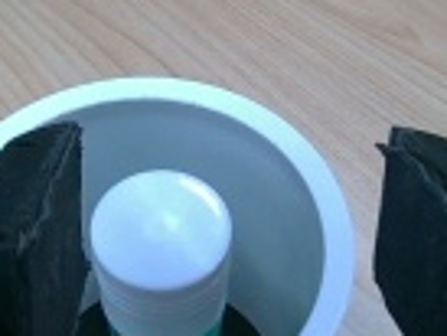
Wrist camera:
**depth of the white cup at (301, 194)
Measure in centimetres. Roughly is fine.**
around 15 centimetres

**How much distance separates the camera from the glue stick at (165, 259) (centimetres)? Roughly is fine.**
around 12 centimetres

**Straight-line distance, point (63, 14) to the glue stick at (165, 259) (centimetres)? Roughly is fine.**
around 23 centimetres

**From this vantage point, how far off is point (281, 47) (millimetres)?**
around 314 millimetres

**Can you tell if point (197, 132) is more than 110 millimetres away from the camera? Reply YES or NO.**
YES

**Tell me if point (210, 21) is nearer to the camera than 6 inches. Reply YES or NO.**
NO

